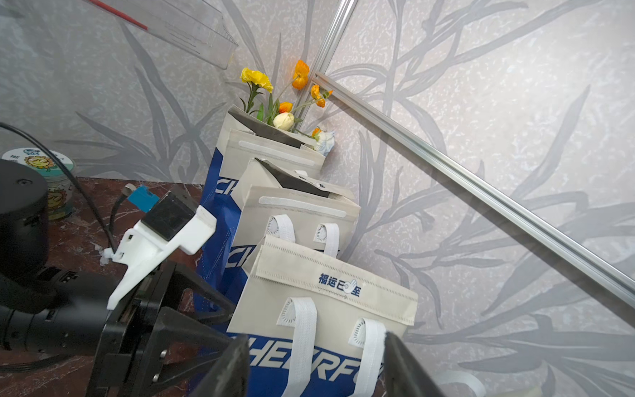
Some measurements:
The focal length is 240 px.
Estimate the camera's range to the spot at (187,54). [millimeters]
547

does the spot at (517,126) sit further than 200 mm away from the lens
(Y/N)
Y

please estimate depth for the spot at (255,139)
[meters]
0.424

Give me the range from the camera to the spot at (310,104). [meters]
0.782

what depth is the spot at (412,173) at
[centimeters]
58.0

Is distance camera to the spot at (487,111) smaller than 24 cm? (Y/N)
N

